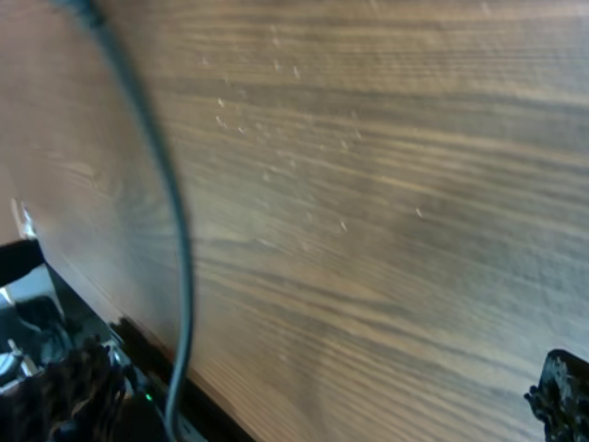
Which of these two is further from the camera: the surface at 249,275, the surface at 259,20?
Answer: The surface at 249,275
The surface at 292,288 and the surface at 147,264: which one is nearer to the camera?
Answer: The surface at 292,288
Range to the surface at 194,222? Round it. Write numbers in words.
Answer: Thirty-one centimetres
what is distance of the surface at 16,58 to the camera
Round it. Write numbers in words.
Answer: Fifty-two centimetres
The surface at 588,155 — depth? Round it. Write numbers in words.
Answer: Eleven centimetres
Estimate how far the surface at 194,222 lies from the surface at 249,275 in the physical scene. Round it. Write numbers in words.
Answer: Six centimetres
